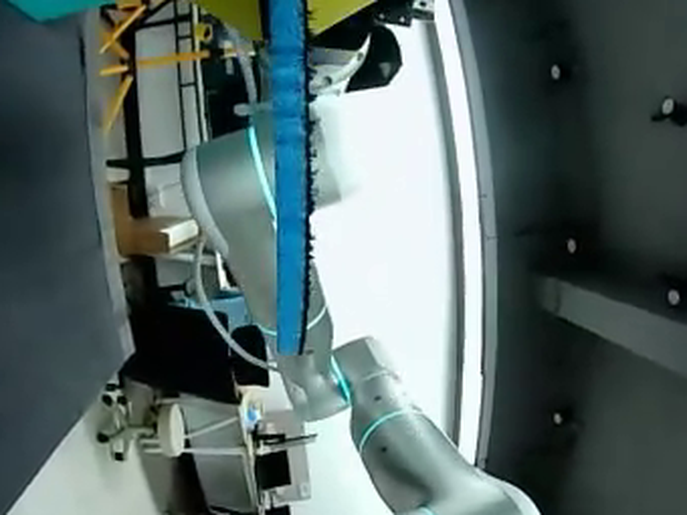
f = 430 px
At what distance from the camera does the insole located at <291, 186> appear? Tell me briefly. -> About 0.08 m.
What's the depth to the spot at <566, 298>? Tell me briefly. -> Estimated at 2.72 m.
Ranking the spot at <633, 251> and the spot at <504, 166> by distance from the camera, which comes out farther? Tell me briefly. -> The spot at <504, 166> lies farther out.
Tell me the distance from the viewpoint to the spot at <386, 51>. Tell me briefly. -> I'd say 2.03 m.
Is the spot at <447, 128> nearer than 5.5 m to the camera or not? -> Yep
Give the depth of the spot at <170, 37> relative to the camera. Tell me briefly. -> Around 2.76 m.
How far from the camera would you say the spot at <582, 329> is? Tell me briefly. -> 2.94 m.
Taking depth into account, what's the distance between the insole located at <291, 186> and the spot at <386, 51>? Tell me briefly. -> Somewhere around 2.22 m.
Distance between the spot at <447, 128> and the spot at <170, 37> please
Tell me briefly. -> Somewhere around 2.28 m.
